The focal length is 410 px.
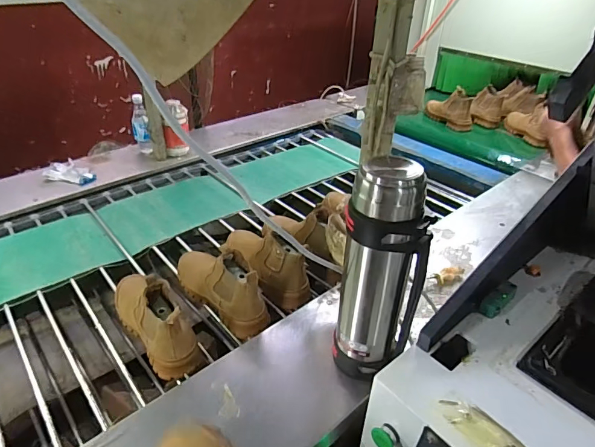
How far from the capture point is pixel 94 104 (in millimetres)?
2570

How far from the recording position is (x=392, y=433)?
0.597m

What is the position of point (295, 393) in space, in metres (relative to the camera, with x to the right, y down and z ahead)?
(-0.004, 0.307, 0.745)

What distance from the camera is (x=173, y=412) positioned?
2.291 feet

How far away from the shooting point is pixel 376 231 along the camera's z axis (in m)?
0.603

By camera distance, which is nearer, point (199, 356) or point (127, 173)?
point (199, 356)

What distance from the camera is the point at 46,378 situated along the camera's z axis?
3.657ft

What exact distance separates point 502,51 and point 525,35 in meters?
0.116

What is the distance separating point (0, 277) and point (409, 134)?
5.441 ft

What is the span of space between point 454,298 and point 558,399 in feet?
0.606

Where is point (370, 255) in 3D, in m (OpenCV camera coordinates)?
(0.113, 0.049, 0.634)

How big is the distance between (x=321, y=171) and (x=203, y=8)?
1.143 m

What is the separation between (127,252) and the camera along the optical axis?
1087 millimetres

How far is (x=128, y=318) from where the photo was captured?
33.55 inches

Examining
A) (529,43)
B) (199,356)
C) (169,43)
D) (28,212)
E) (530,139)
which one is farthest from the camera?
(529,43)

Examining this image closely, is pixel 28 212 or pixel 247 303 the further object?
pixel 28 212

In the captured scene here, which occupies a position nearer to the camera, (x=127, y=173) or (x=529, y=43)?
(x=127, y=173)

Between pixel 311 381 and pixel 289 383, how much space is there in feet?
0.138

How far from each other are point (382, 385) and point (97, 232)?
0.906 meters

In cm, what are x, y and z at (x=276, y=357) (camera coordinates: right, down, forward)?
(-4.2, 26.0, 80.0)

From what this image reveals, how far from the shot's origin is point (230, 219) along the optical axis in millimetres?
1261

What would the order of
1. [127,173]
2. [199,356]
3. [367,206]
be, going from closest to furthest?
[367,206], [199,356], [127,173]

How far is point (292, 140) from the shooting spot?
178.6 centimetres
